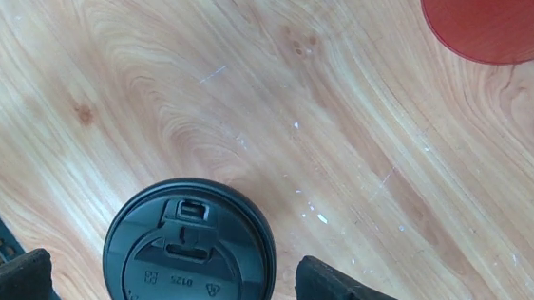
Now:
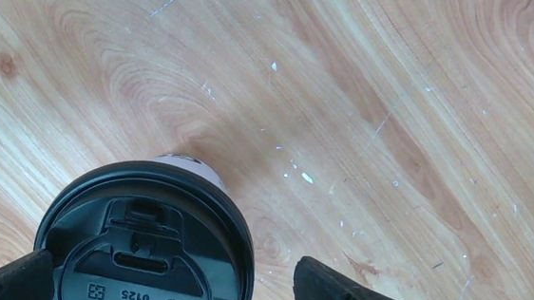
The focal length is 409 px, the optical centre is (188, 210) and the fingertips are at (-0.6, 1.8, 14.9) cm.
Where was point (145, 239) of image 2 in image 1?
[191, 232]
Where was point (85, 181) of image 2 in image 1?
[146, 191]
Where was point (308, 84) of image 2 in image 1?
[324, 140]
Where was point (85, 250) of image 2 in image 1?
[144, 241]
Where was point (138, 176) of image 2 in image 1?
[186, 186]
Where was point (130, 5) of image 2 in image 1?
[185, 74]
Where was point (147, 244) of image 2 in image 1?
[192, 237]
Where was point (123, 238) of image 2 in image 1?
[173, 232]
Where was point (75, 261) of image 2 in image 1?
[136, 251]
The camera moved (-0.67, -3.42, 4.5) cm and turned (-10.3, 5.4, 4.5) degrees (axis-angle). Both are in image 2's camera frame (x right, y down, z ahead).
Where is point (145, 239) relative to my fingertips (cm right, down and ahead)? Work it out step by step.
In image 1: (191, 232)
Lens distortion: small
Corrected for the turn = (191, 232) rotated by (10.3, -5.4, -4.5) degrees = (151, 159)
Parallax in y = 159 − 239 = -80 px
Pixels from centre = 159 − 210 = -51 px
Depth = (focal length × move down − pixels from centre × move ahead) / parallax = (409 × (-3.42) − (-51) × 4.5) / (-80) = (-1398.78 − (-229.5)) / (-80) = -1169.28 / (-80) = 14.6 cm
Right of the camera = (x − centre x) × depth / focal length = (145 − 188) × 14.6 / 409 = -1.5 cm
Down from the camera = (y − centre y) × depth / focal length = (239 − 210) × 14.6 / 409 = 1.0 cm
Offset = (right, down, depth) − fingertips = (-1.5, 1.0, 14.6) − (-0.6, 1.8, 14.9) = (-0.9, -0.8, -0.3) cm
Would the fingertips close on that exact spot? yes
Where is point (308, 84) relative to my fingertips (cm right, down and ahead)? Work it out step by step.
In image 1: (324, 140)
Lens distortion: small
Corrected for the turn = (324, 140) rotated by (10.3, -5.4, -4.5) degrees = (279, 55)
Parallax in x = 279 − 308 = -29 px
Pixels from centre = 279 − 188 = 91 px
Depth = (focal length × move right − pixels from centre × move ahead) / parallax = (409 × (-0.67) − 91 × 4.5) / (-29) = (-274.03 − 409.5) / (-29) = -683.53 / (-29) = 23.6 cm
Right of the camera = (x − centre x) × depth / focal length = (308 − 188) × 23.6 / 409 = 6.9 cm
Down from the camera = (y − centre y) × depth / focal length = (84 − 210) × 23.6 / 409 = -7.3 cm
Offset = (right, down, depth) − fingertips = (6.9, -7.3, 23.6) − (-0.6, 1.8, 14.9) = (7.5, -9.1, 8.7) cm
Would the fingertips close on that exact spot? no
